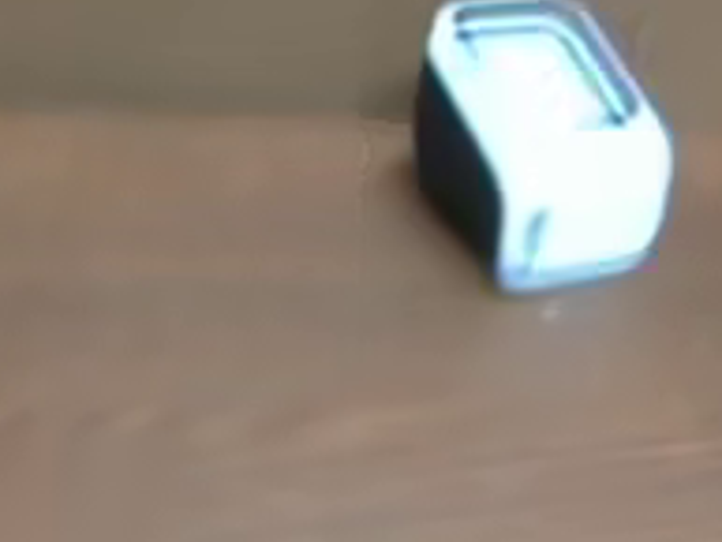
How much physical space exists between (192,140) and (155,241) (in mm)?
103

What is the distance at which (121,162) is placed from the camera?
642 millimetres

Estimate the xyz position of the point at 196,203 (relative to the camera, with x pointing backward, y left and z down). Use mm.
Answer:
(-617, 85, -34)

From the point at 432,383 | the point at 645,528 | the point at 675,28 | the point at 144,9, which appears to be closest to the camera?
the point at 645,528

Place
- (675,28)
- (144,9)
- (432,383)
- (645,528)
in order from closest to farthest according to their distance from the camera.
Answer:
(645,528)
(432,383)
(144,9)
(675,28)

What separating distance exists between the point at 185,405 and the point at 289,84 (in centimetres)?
27.4

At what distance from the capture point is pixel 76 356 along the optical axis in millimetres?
506

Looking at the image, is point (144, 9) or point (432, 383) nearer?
point (432, 383)

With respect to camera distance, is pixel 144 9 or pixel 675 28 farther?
pixel 675 28

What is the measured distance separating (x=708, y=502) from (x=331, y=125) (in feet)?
1.04

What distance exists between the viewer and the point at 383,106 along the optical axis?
727 millimetres

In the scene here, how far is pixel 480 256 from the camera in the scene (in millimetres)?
612

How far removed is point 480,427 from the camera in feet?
1.67

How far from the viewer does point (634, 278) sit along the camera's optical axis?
2.025 ft

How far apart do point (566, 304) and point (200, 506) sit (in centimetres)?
22.2

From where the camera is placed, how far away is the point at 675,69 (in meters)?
0.74

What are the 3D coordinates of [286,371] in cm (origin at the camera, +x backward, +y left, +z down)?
(-52.1, 3.3, 4.3)

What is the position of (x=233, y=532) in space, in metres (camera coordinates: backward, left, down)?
(-0.441, 0.047, 0.095)

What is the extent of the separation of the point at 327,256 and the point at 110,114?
0.574 feet

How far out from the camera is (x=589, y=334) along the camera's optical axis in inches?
22.58

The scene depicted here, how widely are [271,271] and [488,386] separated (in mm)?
118

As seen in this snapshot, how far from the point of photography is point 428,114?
0.62 meters
